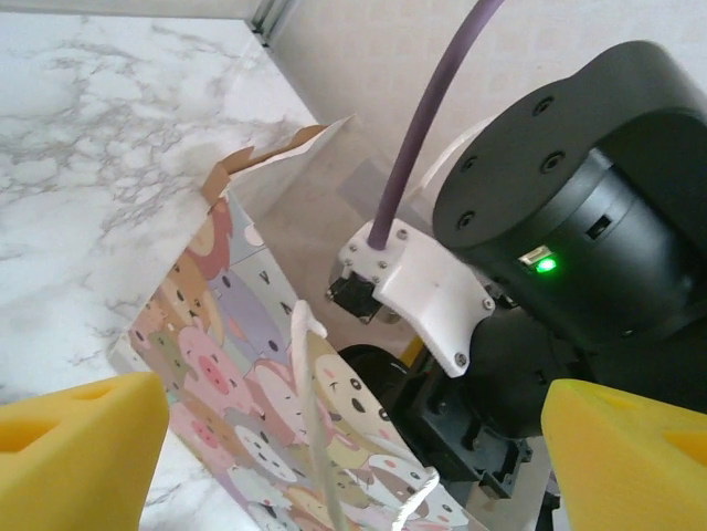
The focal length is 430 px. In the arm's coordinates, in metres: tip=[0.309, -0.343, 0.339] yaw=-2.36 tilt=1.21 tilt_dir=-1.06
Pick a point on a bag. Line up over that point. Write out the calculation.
Bag: pixel (263, 393)
Spot straight below the gripper: (100, 509)
Error right in the image: about 0.039 m
Error up in the image: about 0.048 m
Image right, in the arm's axes = (cos(yaw), sin(yaw)) = (cos(-2.36), sin(-2.36)) = (-0.710, -0.704)
Image up, in the arm's axes = (-sin(yaw), cos(yaw)) = (0.704, -0.710)
Move = error right * image right + error up * image up = 0.039 * (-0.710, -0.704) + 0.048 * (0.704, -0.710) = (0.006, -0.062) m
New position = tip + move = (0.309, -0.343) + (0.006, -0.062) = (0.315, -0.405) m
Length of the move = sqrt(0.006^2 + (-0.062)^2) = 0.062 m
Lined up before the move (within 0.02 m)? 0.062 >= 0.02, so no
